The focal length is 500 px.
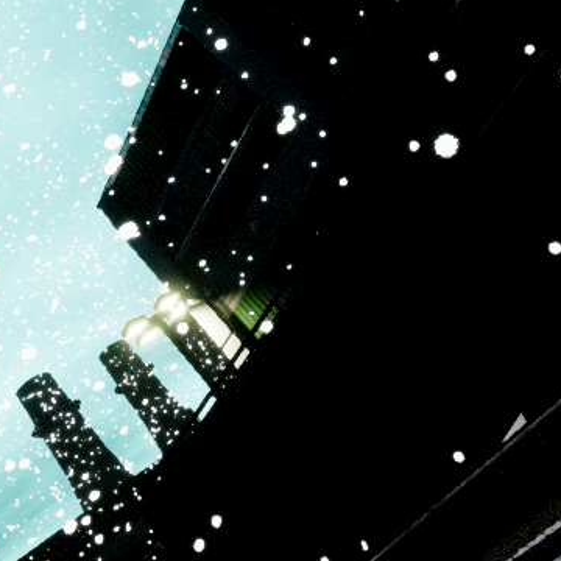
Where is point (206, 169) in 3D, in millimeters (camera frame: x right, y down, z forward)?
(-2434, -3889, 16849)

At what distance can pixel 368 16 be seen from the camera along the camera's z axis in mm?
11878

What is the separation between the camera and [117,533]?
1449 inches

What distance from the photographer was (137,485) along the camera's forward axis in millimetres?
38985

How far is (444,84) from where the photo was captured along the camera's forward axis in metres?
11.2

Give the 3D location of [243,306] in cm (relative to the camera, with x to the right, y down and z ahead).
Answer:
(-113, 65, 1728)

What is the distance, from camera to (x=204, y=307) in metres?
18.1

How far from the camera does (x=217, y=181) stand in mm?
16519

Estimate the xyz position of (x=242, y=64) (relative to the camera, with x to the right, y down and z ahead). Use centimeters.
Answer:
(-116, -657, 1442)

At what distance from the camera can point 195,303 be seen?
1832 cm

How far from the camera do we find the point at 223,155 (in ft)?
53.3

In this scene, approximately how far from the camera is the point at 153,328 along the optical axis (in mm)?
18902
